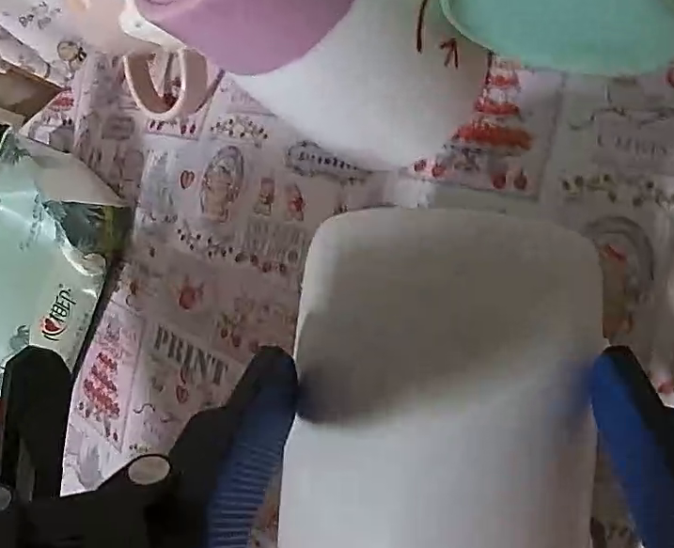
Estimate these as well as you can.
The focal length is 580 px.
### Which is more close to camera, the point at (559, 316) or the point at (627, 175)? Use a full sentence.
Of the point at (627, 175) and the point at (559, 316), the one nearer the lens is the point at (559, 316).

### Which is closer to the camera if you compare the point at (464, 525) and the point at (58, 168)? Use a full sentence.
Of the point at (464, 525) and the point at (58, 168), nearest the camera position is the point at (464, 525).

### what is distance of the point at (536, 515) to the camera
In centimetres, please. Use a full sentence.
Seen from the camera, the point at (536, 515) lies at a depth of 10.3cm.

